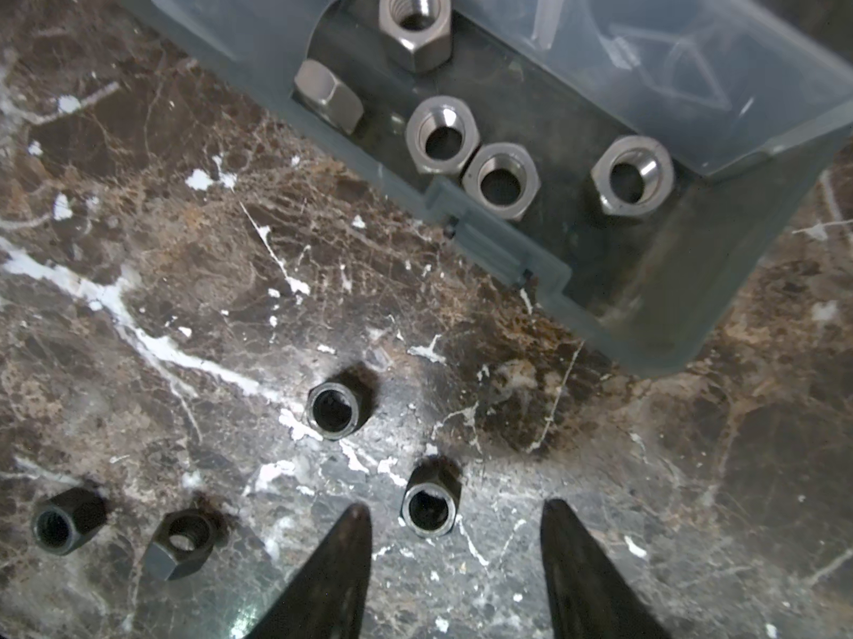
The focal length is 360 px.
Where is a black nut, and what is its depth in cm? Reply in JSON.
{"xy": [69, 517], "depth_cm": 14.6}
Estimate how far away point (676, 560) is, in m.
0.14
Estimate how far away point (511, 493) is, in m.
0.14
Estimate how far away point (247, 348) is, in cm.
14.7
